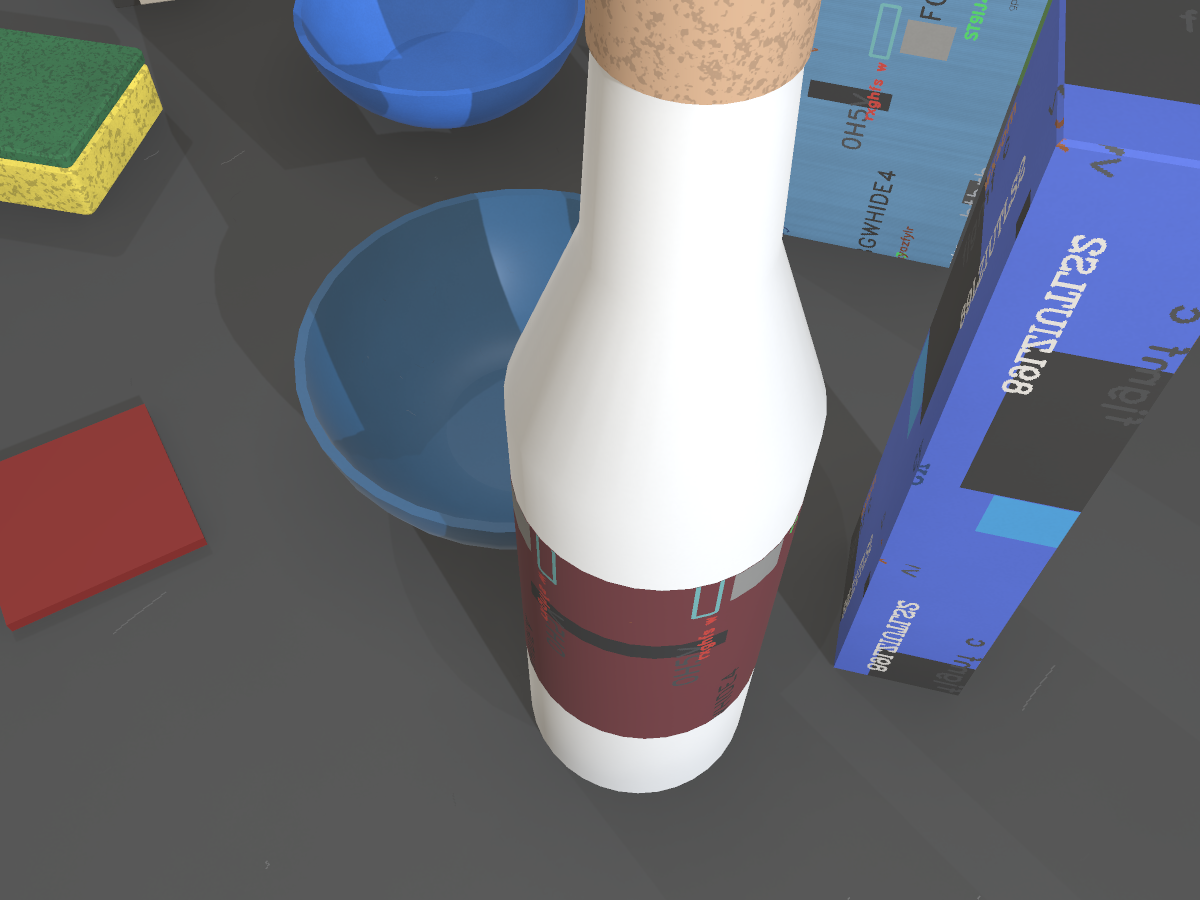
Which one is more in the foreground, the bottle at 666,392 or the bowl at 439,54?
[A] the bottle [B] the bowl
[A]
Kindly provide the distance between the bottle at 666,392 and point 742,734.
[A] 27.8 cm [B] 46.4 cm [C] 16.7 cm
[C]
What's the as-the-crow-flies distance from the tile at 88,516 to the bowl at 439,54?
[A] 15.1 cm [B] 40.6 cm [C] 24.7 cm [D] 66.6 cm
[C]
